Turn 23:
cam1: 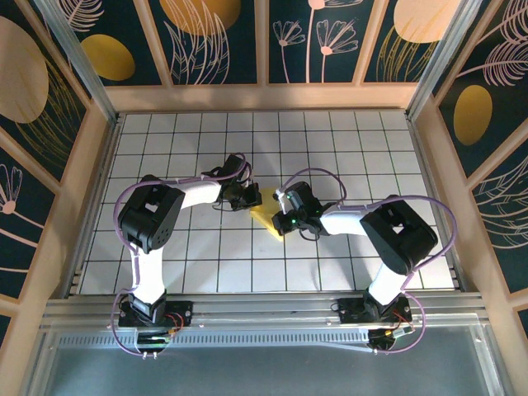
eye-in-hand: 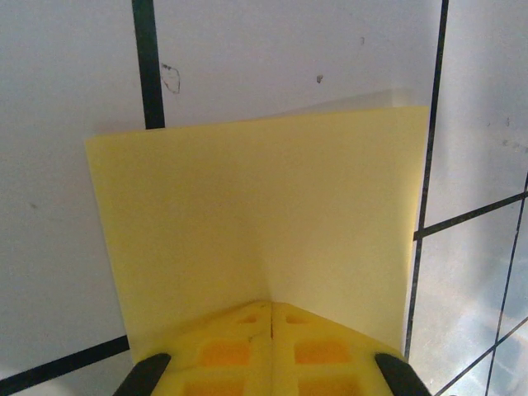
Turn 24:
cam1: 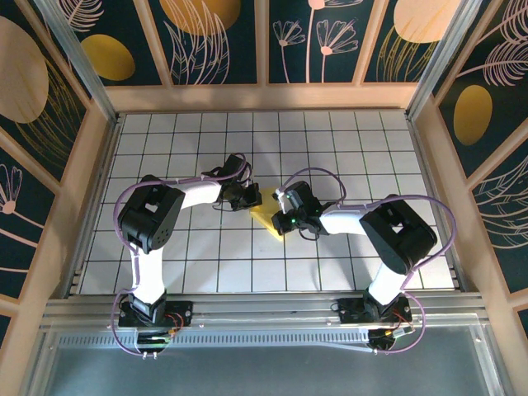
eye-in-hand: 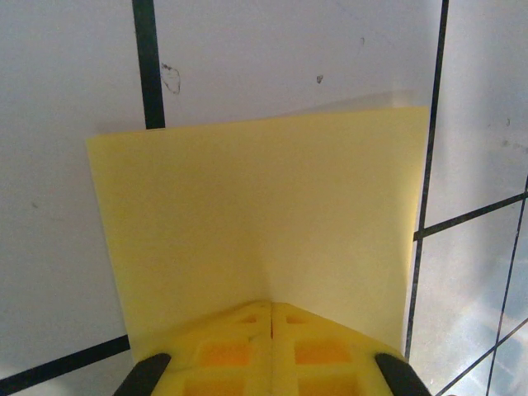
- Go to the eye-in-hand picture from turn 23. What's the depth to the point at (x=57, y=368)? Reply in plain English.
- About 6.6 centimetres.
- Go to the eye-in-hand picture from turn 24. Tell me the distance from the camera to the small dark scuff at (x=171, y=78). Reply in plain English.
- Looks like 6.6 centimetres.
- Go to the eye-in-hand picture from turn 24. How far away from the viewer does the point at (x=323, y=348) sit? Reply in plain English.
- Looks like 7.2 centimetres.
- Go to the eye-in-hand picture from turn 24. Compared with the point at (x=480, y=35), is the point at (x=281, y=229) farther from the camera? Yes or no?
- no
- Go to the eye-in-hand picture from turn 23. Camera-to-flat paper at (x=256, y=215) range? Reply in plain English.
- About 8.3 centimetres from the camera.
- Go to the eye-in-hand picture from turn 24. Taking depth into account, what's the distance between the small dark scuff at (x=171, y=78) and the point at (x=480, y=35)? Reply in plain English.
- Somewhere around 12.3 centimetres.
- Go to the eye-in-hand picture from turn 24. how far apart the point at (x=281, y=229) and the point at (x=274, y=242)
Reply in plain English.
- Around 0.4 centimetres.
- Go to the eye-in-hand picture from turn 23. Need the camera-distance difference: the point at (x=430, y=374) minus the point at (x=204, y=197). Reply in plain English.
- Approximately 8.9 centimetres.
